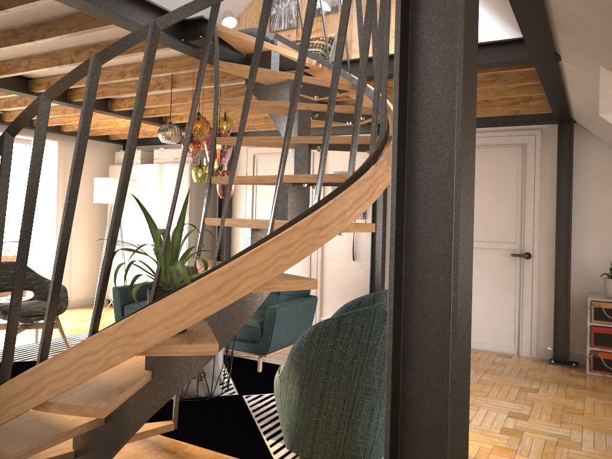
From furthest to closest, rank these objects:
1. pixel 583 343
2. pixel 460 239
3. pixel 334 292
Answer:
1. pixel 334 292
2. pixel 583 343
3. pixel 460 239

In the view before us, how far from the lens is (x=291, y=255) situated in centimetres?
204

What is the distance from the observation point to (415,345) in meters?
1.09

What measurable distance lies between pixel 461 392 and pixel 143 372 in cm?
169

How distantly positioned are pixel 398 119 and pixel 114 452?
215 cm

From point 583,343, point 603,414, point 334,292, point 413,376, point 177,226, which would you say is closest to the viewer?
point 413,376

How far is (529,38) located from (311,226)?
1712 millimetres

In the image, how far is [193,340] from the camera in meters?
1.98

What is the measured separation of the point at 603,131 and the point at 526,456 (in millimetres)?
2867

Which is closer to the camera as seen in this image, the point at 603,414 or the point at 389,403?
the point at 389,403

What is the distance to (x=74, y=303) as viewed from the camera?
7.34 m

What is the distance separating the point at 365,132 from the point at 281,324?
2.63m

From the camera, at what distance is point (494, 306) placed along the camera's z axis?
5540mm

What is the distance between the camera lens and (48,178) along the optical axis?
6907 millimetres

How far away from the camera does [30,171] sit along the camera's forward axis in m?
2.04

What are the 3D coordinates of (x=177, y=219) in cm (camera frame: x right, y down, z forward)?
(-168, 17, 693)

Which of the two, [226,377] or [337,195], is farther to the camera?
[226,377]

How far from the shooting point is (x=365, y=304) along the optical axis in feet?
11.4

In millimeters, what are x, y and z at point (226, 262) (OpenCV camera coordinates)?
(-300, 207, 1990)

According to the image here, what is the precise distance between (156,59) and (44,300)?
280 centimetres

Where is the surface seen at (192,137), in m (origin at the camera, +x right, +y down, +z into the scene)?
(-0.88, -0.54, 4.11)

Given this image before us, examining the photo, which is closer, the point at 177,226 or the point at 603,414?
the point at 177,226

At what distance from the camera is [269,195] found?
6.92 meters
